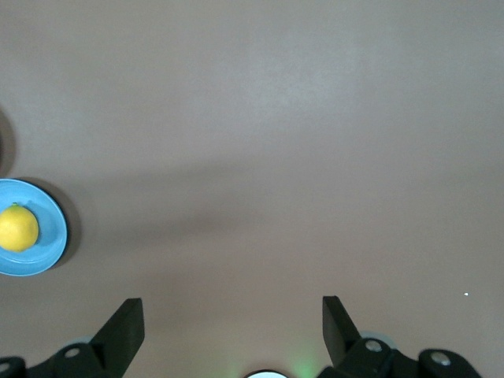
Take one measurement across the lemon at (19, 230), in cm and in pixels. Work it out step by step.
Actual span ≈ 8.6 cm
Edge pixels: (19, 205), (19, 251)
Span in pixels = 251 − 205 = 46 px
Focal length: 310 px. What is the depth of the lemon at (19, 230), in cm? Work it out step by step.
Distance = focal length × actual span / span in pixels = 310 × 8.6 / 46 = 58.0 cm
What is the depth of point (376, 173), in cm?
60.7
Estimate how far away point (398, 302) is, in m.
0.674
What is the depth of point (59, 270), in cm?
63.6
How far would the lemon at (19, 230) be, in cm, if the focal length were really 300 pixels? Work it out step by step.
Distance = focal length × actual span / span in pixels = 300 × 8.6 / 46 = 56.1 cm
